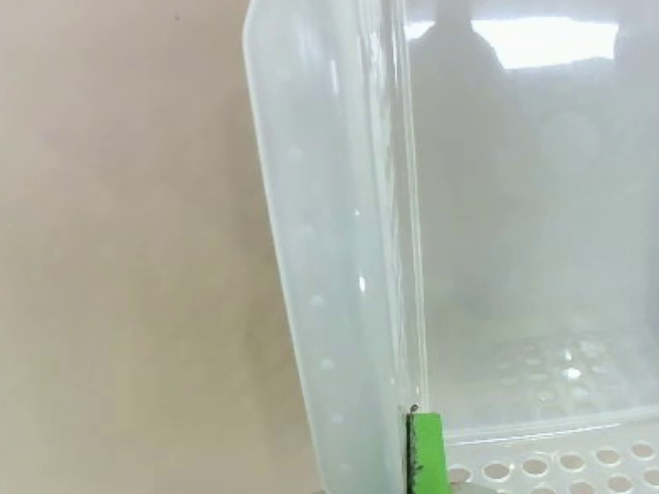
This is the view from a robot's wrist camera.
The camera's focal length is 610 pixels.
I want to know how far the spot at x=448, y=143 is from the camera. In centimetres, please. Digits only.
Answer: 16
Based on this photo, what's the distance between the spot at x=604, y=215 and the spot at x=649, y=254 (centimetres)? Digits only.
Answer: 2
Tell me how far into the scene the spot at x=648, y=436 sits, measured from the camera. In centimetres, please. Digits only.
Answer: 18
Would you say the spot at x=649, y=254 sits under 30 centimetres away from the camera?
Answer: Yes.
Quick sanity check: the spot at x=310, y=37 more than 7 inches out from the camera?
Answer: No.
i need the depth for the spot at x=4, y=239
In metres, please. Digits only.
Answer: 0.18
